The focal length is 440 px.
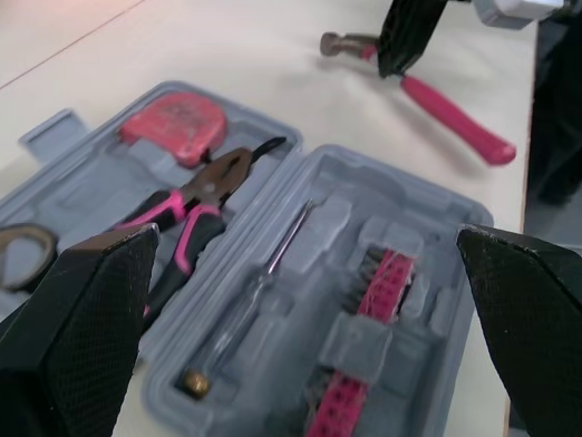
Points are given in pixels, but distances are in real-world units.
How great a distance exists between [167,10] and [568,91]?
2.784ft

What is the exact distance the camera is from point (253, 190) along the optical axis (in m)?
0.27

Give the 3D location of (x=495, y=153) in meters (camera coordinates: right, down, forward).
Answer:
(0.140, -0.045, 0.307)

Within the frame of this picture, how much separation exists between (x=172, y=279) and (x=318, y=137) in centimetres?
15.9

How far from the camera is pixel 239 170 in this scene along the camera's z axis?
278 millimetres

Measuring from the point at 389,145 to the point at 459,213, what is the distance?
7.7 centimetres

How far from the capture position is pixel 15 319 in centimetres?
6.2

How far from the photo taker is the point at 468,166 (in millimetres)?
324

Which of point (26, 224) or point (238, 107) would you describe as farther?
point (238, 107)

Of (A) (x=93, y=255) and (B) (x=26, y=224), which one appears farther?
(B) (x=26, y=224)

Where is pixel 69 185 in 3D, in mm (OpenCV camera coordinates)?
(-134, -20, 260)

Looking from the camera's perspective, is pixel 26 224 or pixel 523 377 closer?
pixel 523 377

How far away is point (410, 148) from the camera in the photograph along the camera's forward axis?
330 mm

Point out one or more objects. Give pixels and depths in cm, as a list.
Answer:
- hammer (456, 123): 33.1 cm

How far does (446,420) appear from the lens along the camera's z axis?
0.20 meters

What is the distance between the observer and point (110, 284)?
2.88 inches

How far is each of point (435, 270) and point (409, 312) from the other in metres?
0.04

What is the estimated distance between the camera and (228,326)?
0.21 meters
